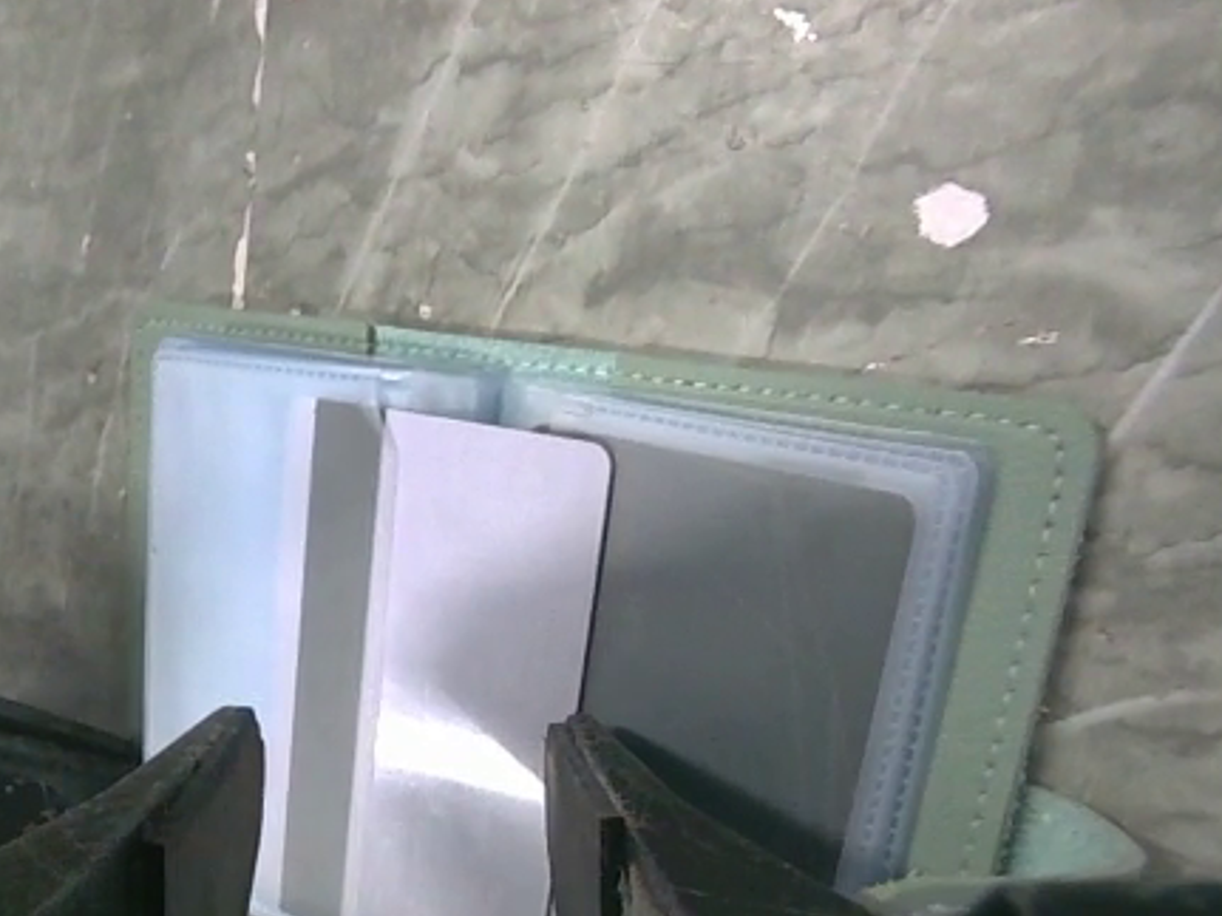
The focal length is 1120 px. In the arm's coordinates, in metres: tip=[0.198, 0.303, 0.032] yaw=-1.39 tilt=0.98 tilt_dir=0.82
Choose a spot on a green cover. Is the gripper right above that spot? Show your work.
Green cover: at (1039, 440)
Going straight down, the gripper lands at: (502, 704)
Error right in the image: about 0.067 m
Error up in the image: about 0.039 m
Image right, in the arm's axes = (cos(yaw), sin(yaw)) = (cos(-1.39), sin(-1.39)) = (0.180, -0.984)
Image up, in the arm's axes = (-sin(yaw), cos(yaw)) = (0.984, 0.180)
Move = error right * image right + error up * image up = 0.067 * (0.180, -0.984) + 0.039 * (0.984, 0.180) = (0.050, -0.059) m
Target = tip + move = (0.198, 0.303) + (0.050, -0.059) = (0.248, 0.244) m
Length of the move = sqrt(0.050^2 + (-0.059)^2) = 0.077 m
Lined up (within 0.02 m)? 0.077 >= 0.02, so no
